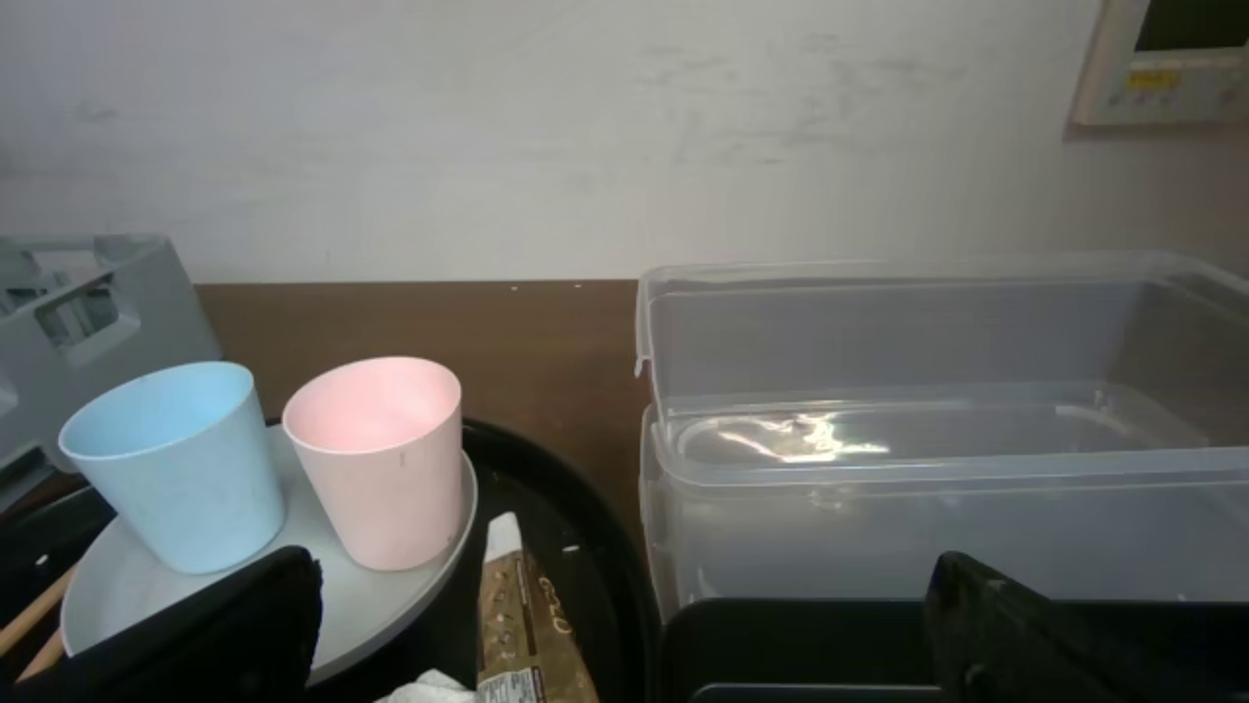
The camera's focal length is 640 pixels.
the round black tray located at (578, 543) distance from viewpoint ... 32.2 cm
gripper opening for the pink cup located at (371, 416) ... 6.6 cm
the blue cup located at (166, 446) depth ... 26.4 cm
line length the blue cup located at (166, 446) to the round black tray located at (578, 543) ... 18.8 cm
